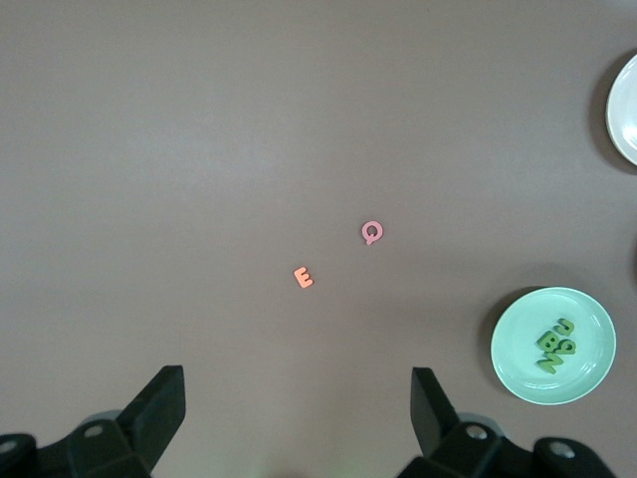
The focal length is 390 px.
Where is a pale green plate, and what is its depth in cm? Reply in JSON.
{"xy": [533, 314], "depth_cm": 63.6}
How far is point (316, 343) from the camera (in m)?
0.661
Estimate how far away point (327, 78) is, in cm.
61.0
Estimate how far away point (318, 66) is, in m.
0.608
